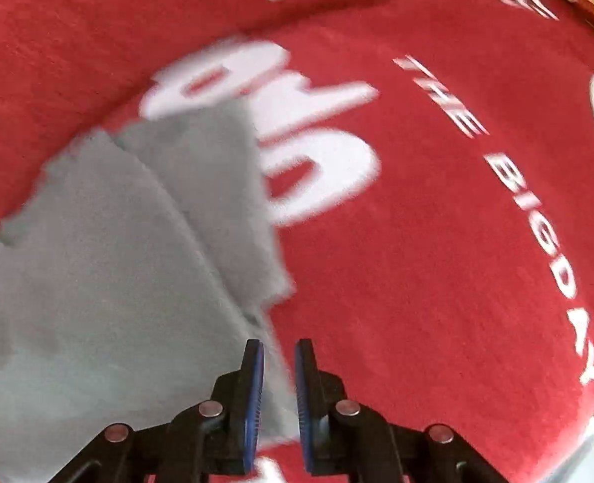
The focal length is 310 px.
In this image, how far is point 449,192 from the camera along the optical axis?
0.625 ft

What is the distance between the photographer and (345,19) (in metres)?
0.255

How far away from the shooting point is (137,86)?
260mm

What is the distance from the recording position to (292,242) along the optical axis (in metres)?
0.195

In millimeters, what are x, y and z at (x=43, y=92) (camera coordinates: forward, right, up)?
(182, -222, 143)

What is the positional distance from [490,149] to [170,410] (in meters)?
0.288

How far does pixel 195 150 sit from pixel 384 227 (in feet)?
0.470

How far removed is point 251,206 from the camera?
0.640 feet

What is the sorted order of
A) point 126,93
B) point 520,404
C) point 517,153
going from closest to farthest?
point 520,404
point 517,153
point 126,93

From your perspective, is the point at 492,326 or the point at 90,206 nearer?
the point at 492,326

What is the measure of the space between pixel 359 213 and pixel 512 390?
159 millimetres

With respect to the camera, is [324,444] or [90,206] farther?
[90,206]

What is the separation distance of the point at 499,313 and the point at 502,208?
0.240 ft

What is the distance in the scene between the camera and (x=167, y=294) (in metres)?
0.176

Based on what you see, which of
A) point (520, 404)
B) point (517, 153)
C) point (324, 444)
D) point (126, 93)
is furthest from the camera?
point (126, 93)

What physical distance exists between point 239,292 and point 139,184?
11.6 cm

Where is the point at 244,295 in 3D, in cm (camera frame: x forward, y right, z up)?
(17.5, -3.0, -3.1)

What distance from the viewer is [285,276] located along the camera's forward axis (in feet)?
0.604

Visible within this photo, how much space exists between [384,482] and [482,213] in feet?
0.612

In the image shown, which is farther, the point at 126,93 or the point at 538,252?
the point at 126,93

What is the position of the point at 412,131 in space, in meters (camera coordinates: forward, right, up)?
(0.208, 0.085, 0.083)

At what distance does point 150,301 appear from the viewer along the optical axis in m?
0.176

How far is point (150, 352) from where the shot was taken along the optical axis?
0.166m
